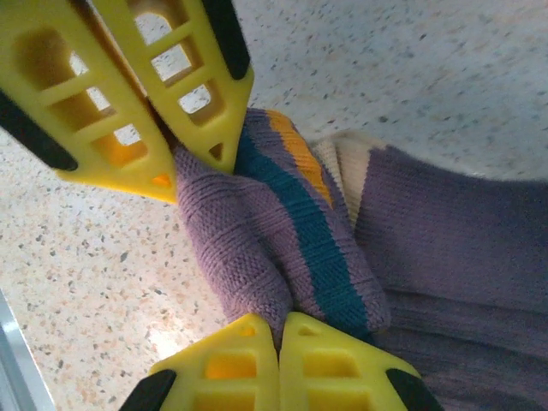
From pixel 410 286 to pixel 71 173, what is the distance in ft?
0.342

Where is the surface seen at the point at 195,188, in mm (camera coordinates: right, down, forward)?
(-21, -5, 88)

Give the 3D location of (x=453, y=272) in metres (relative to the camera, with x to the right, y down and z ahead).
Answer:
(0.058, 0.021, 0.109)

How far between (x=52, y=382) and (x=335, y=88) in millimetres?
188

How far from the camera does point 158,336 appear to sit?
141 mm

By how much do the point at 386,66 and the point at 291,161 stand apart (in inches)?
3.40

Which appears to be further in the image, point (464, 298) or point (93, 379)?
point (93, 379)

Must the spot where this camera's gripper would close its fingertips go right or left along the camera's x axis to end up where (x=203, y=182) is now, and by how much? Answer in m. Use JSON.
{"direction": "left", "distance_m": 0.020}

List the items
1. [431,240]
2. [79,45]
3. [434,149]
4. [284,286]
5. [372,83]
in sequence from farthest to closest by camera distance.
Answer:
[372,83] > [434,149] > [431,240] > [284,286] > [79,45]

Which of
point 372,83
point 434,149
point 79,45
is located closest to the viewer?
point 79,45

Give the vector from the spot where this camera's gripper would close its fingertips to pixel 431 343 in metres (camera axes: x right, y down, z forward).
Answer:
(0.047, 0.007, 0.011)

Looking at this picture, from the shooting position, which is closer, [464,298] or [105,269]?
[464,298]

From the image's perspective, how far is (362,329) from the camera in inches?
3.26

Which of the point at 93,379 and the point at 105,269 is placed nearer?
the point at 93,379

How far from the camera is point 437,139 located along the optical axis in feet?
0.447

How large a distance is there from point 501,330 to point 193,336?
0.109m

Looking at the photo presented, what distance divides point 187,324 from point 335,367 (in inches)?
3.35

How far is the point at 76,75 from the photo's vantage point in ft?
0.225

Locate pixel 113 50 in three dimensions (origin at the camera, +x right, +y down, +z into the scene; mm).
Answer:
(-33, -32, 68)

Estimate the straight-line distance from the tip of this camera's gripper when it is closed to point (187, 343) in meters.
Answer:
0.061

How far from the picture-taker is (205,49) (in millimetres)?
74

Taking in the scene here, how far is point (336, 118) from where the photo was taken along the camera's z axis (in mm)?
155

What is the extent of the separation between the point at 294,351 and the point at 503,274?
0.077 metres

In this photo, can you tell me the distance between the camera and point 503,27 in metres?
0.146

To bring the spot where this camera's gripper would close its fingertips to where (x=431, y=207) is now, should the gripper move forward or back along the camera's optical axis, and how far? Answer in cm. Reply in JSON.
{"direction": "forward", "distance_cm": 2.5}

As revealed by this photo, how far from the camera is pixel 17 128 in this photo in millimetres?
67

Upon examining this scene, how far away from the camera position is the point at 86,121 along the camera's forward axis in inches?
2.93
